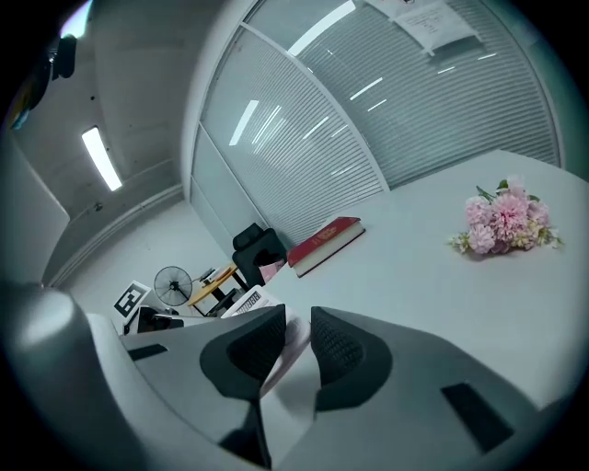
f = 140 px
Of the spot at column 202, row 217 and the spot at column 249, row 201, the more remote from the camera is the spot at column 202, row 217.
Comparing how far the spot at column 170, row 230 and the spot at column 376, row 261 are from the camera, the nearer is the spot at column 376, row 261.
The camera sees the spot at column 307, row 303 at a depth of 1 ft.
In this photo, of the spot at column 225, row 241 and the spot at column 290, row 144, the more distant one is the spot at column 225, row 241.
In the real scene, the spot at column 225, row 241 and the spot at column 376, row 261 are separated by 9 ft, point to point.
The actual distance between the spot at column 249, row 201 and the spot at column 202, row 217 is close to 7 ft.
